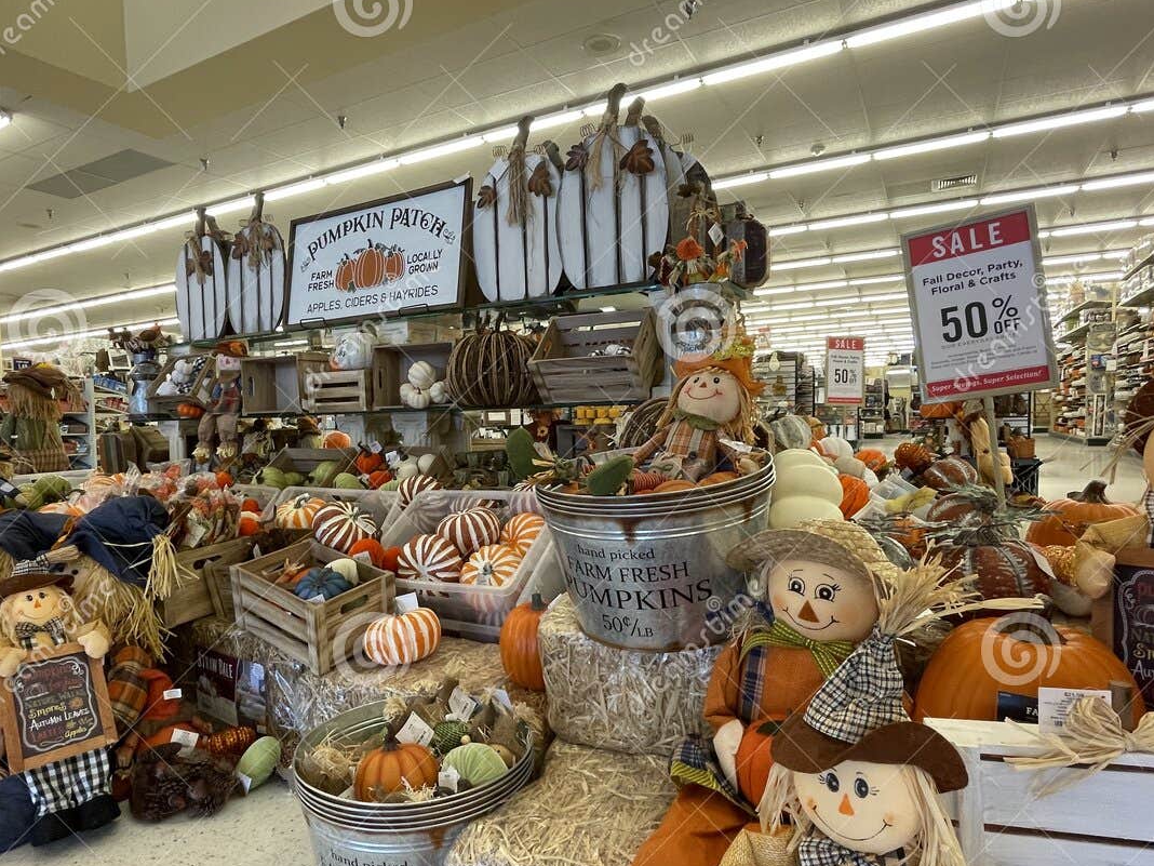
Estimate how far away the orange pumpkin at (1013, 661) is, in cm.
126.2
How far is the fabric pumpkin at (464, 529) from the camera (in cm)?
272.3
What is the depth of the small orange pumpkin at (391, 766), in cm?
165.9
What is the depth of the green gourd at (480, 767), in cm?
167.4
